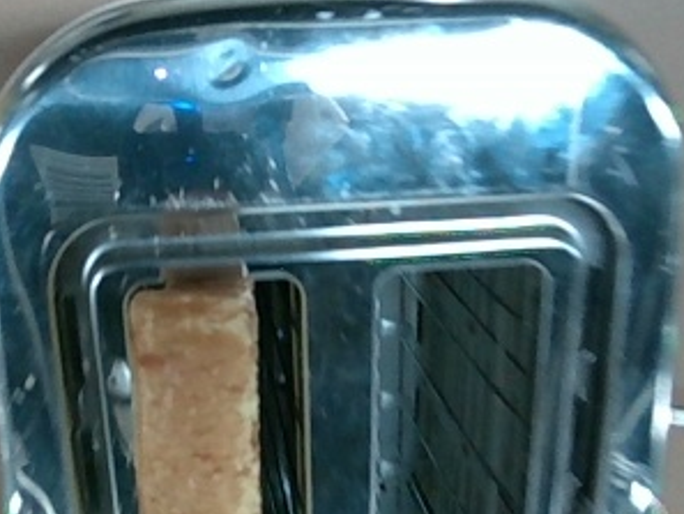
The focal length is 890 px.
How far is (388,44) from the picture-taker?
0.17 metres

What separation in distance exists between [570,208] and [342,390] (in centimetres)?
5.9

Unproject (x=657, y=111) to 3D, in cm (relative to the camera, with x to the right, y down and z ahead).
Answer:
(6.1, -2.8, 18.2)

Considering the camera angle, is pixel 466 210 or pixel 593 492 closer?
pixel 466 210

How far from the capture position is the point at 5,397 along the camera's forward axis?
0.595ft

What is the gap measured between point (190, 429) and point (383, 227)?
0.198 ft

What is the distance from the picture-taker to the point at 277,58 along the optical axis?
0.17 m

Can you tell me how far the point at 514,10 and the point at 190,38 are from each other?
62mm

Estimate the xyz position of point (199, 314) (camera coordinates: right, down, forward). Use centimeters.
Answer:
(-2.2, 0.9, 13.8)

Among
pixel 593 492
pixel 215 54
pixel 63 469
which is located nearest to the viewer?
pixel 215 54

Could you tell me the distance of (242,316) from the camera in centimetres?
14.0

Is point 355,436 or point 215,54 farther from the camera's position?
point 355,436

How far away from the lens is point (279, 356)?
0.633ft

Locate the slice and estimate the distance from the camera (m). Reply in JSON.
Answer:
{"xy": [203, 446], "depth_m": 0.138}

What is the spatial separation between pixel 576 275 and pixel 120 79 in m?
0.10

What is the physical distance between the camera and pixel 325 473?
194mm

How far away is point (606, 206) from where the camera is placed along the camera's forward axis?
0.605ft

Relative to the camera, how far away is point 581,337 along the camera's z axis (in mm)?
196
